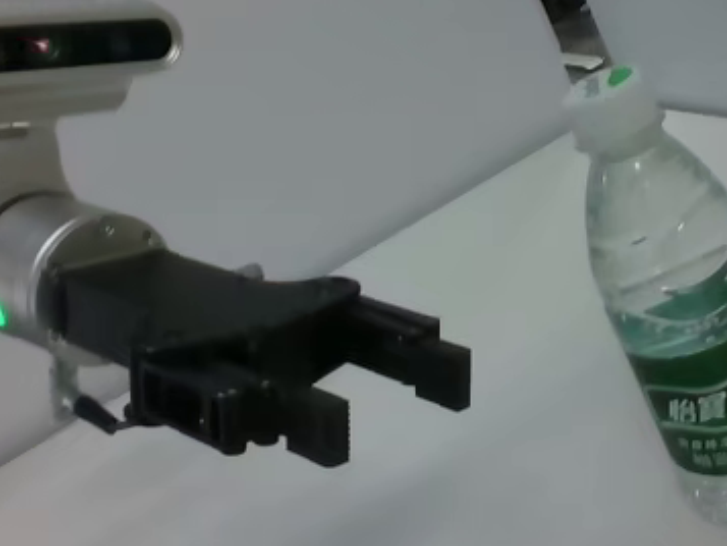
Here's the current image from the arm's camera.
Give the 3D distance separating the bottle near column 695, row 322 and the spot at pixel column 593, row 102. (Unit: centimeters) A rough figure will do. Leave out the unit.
9

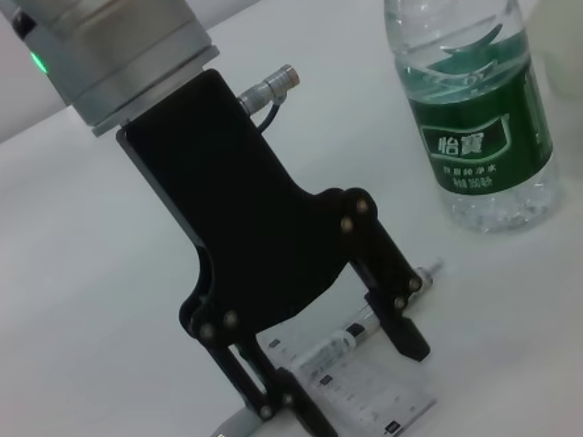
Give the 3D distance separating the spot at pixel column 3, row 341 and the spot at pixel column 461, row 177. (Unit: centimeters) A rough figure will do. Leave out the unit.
31

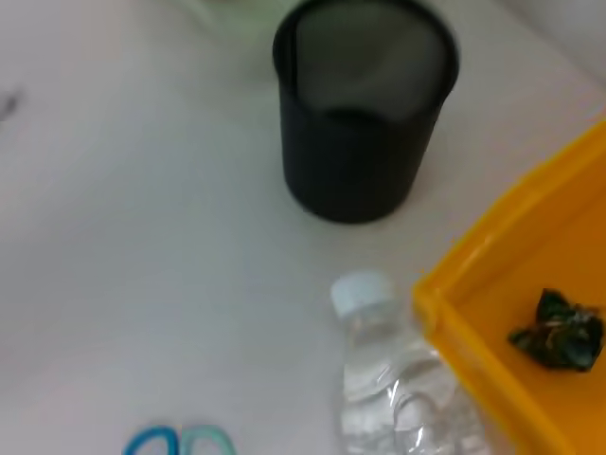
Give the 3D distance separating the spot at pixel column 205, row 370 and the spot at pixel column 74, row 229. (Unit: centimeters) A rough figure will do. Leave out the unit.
11

